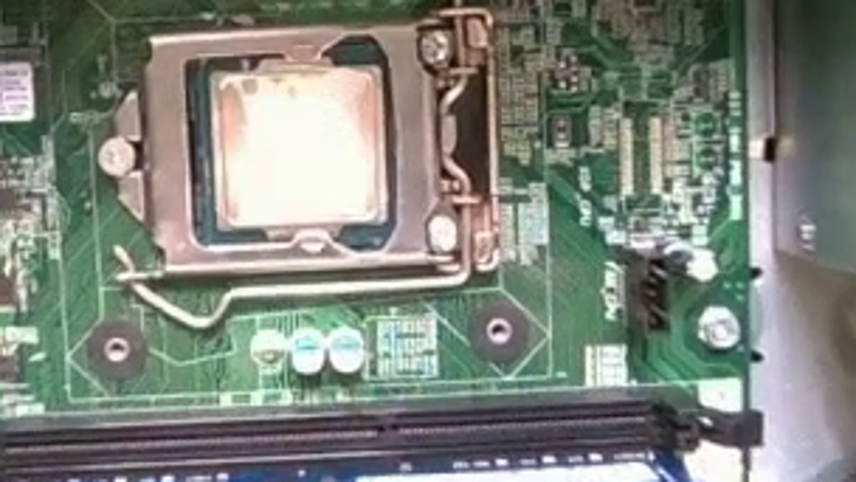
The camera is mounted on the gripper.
Operator: how wide the processor socket at x=316, y=159 is?
Robot: About 5.2 cm.
Operator: Next: overall length of the processor socket at x=316, y=159.
Robot: About 7.3 cm.
